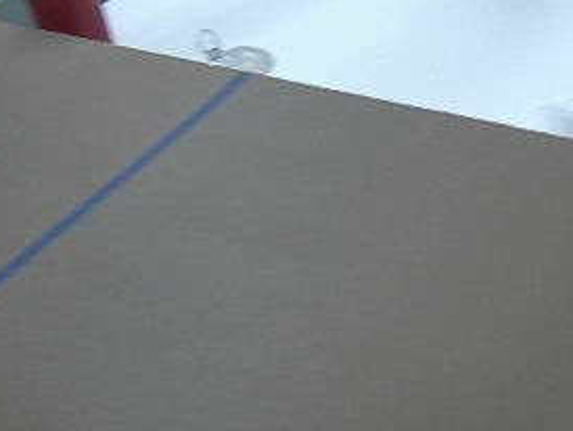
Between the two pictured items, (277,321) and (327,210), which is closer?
(277,321)

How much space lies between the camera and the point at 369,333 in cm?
50.7

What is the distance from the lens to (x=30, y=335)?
0.562 m

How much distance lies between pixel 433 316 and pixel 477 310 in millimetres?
24

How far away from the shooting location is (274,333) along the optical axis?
0.522m

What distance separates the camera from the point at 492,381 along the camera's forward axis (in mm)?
463

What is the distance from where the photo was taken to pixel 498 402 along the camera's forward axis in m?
0.452

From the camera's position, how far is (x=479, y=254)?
0.537 metres

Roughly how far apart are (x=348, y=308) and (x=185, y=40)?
1.868ft

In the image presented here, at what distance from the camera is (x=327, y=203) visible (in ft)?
1.973

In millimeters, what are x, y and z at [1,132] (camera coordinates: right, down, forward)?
(-207, -60, 748)

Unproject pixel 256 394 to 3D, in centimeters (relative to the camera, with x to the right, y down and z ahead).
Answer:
(-1.5, 9.0, 49.1)

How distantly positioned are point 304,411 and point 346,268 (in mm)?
103

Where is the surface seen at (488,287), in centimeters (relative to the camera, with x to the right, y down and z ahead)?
(10.9, 3.9, 51.4)

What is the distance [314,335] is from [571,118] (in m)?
0.380

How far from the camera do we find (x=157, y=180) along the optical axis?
65.9 cm

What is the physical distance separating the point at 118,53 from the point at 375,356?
419 mm

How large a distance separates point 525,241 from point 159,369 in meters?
0.212

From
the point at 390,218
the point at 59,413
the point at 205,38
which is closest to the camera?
the point at 59,413

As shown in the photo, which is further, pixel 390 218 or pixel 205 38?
pixel 205 38

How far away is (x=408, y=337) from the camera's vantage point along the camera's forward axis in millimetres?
498

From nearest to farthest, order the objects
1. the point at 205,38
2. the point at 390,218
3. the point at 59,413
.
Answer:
the point at 59,413 → the point at 390,218 → the point at 205,38
